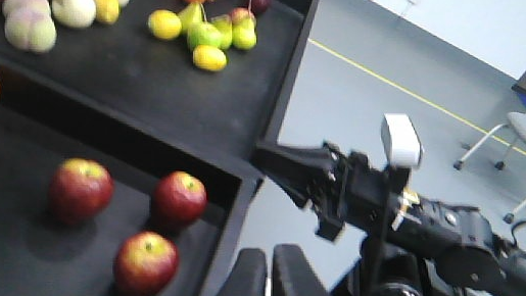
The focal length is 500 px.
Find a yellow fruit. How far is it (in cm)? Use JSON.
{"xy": [164, 25], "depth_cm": 113.6}
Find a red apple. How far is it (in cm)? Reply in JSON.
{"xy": [81, 190], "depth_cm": 62.1}
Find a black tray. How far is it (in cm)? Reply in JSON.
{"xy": [140, 79], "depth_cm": 99.7}
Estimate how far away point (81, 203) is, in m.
0.622
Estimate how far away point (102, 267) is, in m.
0.632
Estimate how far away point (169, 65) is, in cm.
108.8
